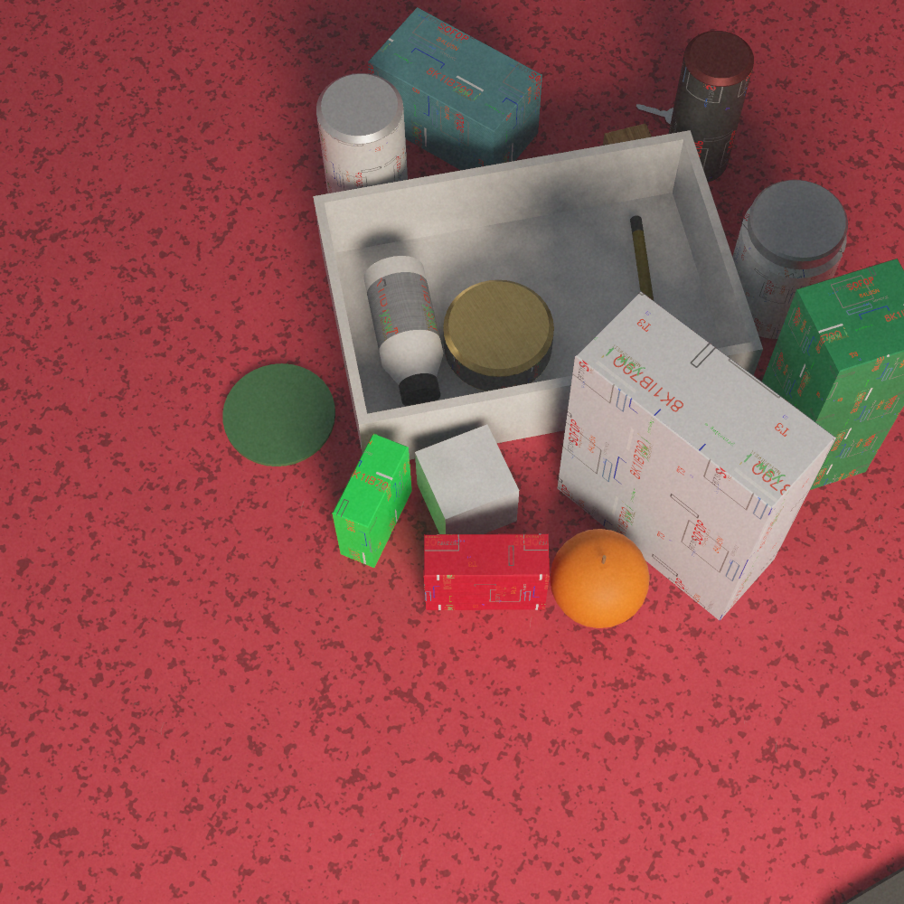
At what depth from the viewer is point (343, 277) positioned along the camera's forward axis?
1.225 m

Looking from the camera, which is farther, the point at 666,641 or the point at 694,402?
the point at 666,641

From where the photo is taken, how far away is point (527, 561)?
41.21 inches

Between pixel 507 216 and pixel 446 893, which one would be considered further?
pixel 507 216

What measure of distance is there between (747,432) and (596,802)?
0.289 m

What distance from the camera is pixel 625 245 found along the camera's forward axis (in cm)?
123.5

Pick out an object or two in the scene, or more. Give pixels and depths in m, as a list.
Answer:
- bottle (405, 326): 1.150 m
- can (712, 96): 1.156 m

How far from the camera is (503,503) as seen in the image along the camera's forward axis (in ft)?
3.591

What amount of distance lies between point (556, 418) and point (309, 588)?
224mm

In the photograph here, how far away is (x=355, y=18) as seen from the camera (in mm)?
1341

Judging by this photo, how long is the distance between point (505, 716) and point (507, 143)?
1.526 ft

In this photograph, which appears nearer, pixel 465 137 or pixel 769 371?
pixel 769 371

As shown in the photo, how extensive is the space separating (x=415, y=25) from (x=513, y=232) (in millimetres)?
186

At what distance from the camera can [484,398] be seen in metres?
1.097

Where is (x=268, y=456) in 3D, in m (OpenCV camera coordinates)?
(-0.139, 0.003, 1.157)

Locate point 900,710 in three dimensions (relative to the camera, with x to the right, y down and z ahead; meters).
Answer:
(0.316, 0.182, 1.073)

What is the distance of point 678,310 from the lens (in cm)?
120.9

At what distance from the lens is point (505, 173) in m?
1.183
